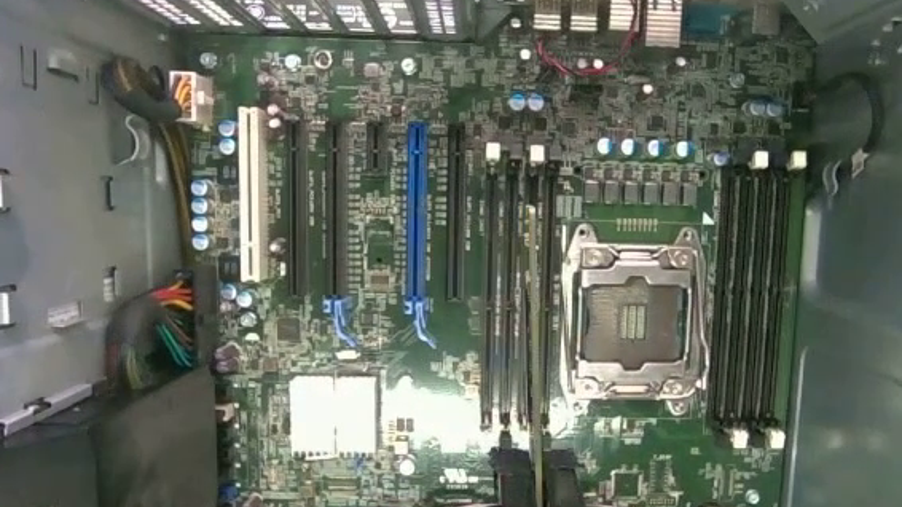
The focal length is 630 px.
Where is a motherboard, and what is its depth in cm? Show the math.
Position in the image: (462, 238)
Opposite edges: (222, 300), (796, 278)
Size in pixels = sqrt((796 - 222)^2 + (300 - 278)^2) = 574 px
Real size ≈ 30.6 cm
Depth = focal length * real size / size in pixels = 630 * 30.6 / 574 = 33.6 cm
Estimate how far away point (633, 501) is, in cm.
35.2
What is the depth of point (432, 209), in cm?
32.9
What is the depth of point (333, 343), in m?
0.335
